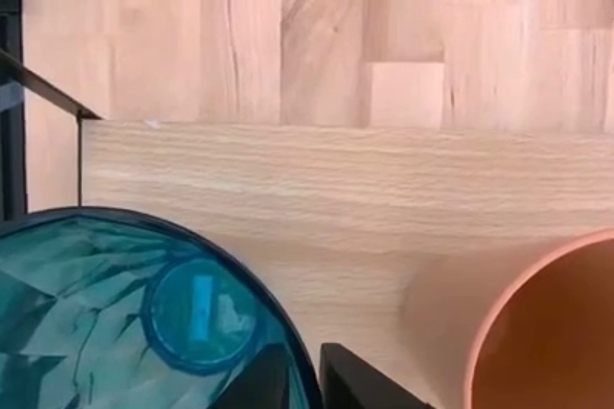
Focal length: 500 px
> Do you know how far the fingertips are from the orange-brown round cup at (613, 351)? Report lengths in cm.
14.2 cm.
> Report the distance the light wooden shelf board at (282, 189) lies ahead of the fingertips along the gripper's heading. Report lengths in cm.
15.1 cm.
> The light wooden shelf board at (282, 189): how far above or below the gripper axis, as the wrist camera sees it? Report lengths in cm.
Up: 1.0 cm.
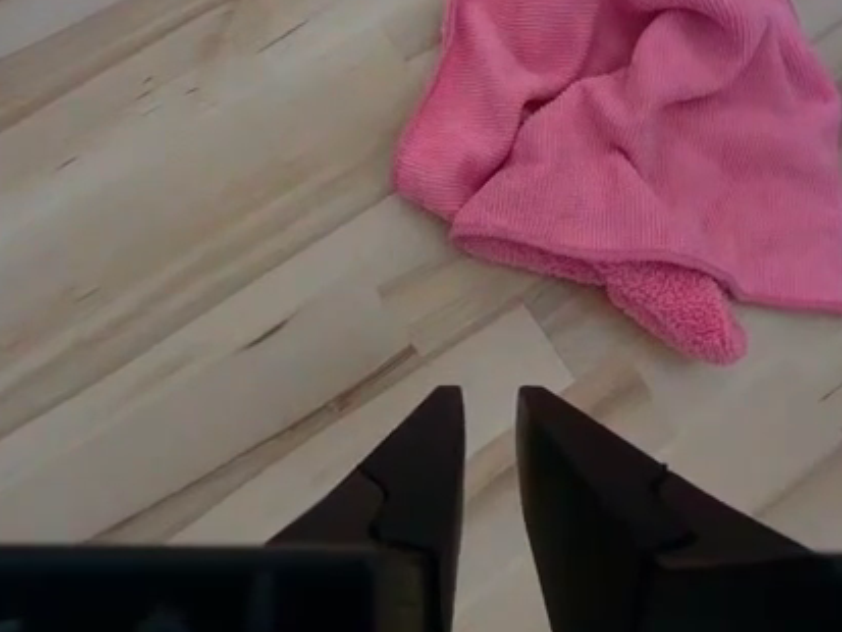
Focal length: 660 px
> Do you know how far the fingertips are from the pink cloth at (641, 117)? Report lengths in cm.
20.5 cm.
